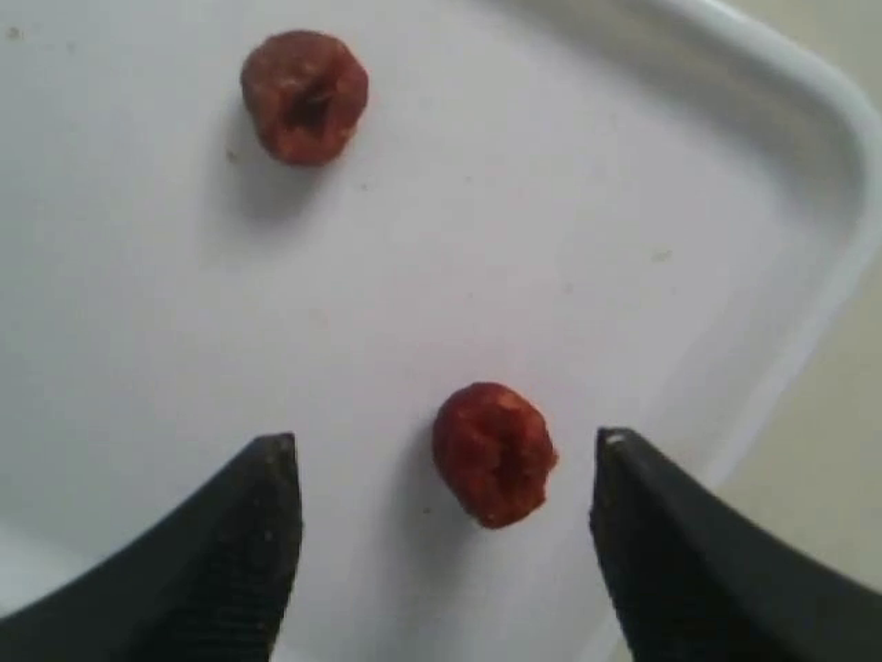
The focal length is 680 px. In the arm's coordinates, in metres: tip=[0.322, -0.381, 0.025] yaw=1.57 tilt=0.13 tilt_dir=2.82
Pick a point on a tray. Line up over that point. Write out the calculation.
Tray: at (826, 131)
Spot straight below the gripper: (441, 424)
Gap right in the picture ≈ 0.081 m
Gap up in the picture ≈ 0.060 m
Picture right, in the arm's axes = (cos(yaw), sin(yaw)) = (cos(1.57), sin(1.57)) = (0.001, 1.000)
Picture up, in the arm's axes = (-sin(yaw), cos(yaw)) = (-1.000, 0.001)
Move = gap right × picture right + gap up × picture up = 0.081 × (0.001, 1.000) + 0.060 × (-1.000, 0.001) = (-0.060, 0.081) m
New position = tip + move = (0.322, -0.381) + (-0.060, 0.081) = (0.262, -0.300) m
Length of the move = √((-0.060)² + 0.081²) = 0.101 m
Already lined up (within 0.02 m)? 0.101 ≥ 0.02, so no
